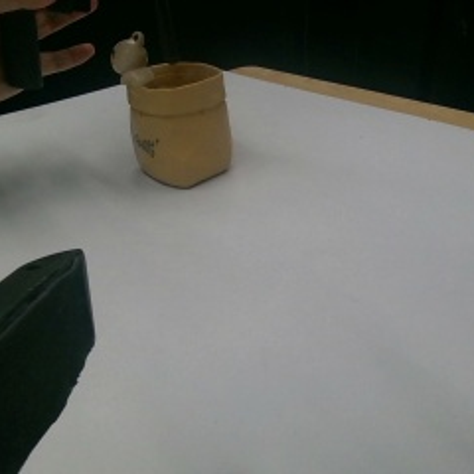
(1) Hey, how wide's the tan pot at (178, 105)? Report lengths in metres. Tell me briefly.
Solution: Looks like 0.074m.
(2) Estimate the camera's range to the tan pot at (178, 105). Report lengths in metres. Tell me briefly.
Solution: Its depth is about 0.297m.
